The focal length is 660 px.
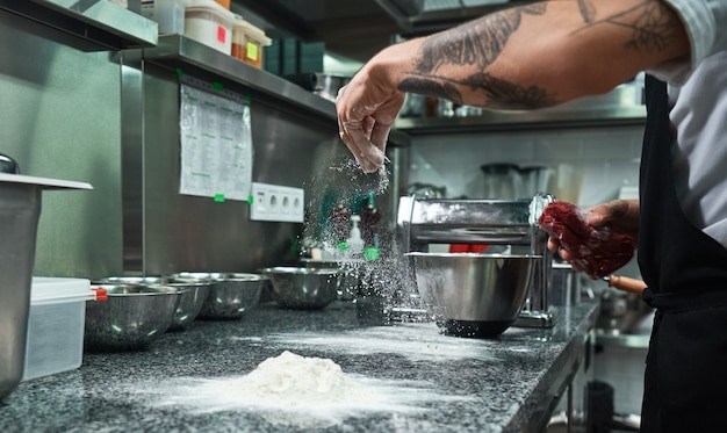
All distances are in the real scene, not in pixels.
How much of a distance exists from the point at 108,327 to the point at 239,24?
110cm

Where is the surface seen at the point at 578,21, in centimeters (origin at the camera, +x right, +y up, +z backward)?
(24, 22, -74)

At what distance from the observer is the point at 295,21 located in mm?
2934

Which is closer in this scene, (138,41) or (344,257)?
(138,41)

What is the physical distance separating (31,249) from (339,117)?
498 millimetres

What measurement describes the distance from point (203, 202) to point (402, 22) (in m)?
1.40

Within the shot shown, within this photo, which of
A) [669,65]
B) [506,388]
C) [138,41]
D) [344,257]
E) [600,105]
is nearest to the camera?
[669,65]

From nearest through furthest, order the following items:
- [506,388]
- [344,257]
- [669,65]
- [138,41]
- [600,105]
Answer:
[669,65]
[506,388]
[138,41]
[344,257]
[600,105]

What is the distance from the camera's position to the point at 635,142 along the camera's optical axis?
12.0 ft

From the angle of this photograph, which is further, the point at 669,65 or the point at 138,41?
the point at 138,41

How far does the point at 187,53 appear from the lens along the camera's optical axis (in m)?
1.68

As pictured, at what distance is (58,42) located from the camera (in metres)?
1.57

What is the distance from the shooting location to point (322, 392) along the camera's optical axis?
2.97ft

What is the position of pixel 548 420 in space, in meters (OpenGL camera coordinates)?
(0.38, -0.41, -1.35)

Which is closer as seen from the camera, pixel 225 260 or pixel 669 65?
pixel 669 65

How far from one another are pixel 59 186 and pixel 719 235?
3.15 feet

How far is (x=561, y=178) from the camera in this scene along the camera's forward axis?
148 inches

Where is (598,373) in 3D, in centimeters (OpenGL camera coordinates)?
(128, -85, -360)

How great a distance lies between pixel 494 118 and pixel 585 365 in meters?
1.53

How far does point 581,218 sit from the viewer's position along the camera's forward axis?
1.46m

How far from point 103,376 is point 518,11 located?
2.67 feet

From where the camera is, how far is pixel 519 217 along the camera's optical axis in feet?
5.88

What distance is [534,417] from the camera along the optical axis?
1012mm
